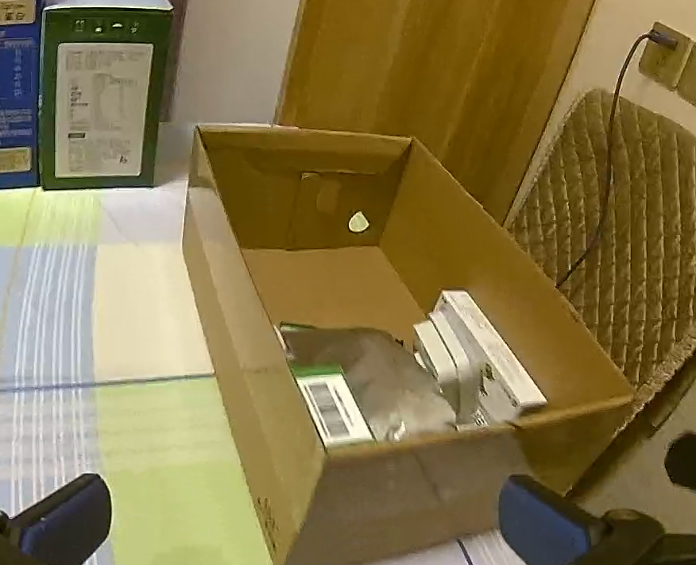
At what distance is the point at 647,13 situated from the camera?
0.790 metres

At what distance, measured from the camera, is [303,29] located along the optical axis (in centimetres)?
74.4

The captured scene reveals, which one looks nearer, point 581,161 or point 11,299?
point 11,299

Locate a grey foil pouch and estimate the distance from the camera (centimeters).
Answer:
(391, 376), 39.0 centimeters

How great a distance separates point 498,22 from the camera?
0.847 metres

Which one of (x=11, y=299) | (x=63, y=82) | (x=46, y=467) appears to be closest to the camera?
(x=46, y=467)

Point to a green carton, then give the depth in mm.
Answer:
(100, 82), 517 mm

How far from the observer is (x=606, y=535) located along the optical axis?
0.291 feet

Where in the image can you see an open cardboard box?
(225,274)

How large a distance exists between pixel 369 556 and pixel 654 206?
664 millimetres

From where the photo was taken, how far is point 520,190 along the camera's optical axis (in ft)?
3.582

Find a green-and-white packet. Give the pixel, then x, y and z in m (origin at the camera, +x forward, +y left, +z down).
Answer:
(330, 400), at (0.280, 0.008, 0.056)

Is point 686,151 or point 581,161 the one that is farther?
point 581,161

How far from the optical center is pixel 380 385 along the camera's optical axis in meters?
0.382

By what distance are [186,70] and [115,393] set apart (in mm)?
1179

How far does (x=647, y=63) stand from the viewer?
0.802 meters

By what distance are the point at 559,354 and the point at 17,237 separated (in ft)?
1.569

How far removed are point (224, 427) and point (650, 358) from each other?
61.3 centimetres

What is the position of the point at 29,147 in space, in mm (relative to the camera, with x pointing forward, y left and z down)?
(535, 323, -146)

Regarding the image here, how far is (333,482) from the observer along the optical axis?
0.253 metres

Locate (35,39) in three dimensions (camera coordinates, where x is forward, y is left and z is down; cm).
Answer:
(46.9, 28.7, -23.7)
